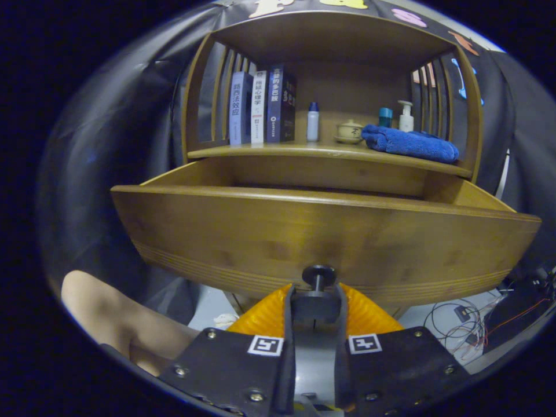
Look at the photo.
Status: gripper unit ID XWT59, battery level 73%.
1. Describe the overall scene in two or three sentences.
A gripper with orange fingers is at the round dark knob of a wooden drawer that is pulled partly open. Above the drawer is a shelf holding several upright items and a few small containers. Dark sheeting hangs around the furniture, and cables lie on the floor at the lower right.
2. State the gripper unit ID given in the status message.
The gripper unit ID is XWT59.
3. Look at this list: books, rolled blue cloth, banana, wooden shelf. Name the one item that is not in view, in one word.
Banana
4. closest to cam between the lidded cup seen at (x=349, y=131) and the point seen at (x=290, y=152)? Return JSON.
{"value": "point seen at (x=290, y=152)"}
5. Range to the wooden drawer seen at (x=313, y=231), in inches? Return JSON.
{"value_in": 5.8}
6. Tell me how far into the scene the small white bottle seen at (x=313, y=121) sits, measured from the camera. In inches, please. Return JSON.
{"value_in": 19.5}
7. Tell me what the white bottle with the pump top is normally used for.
It is normally used for dispensing a liquid such as soap or lotion.
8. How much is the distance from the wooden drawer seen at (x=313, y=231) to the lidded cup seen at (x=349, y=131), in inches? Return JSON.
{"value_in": 17.7}
